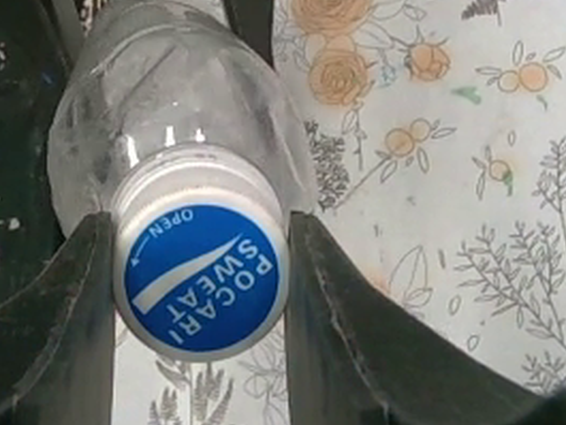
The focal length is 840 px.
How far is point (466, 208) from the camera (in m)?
0.34
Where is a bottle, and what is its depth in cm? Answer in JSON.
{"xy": [184, 154], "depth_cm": 14.2}
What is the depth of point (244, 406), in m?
0.07
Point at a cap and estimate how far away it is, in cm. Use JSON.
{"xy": [203, 233], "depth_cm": 12.8}
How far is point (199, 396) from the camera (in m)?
0.34
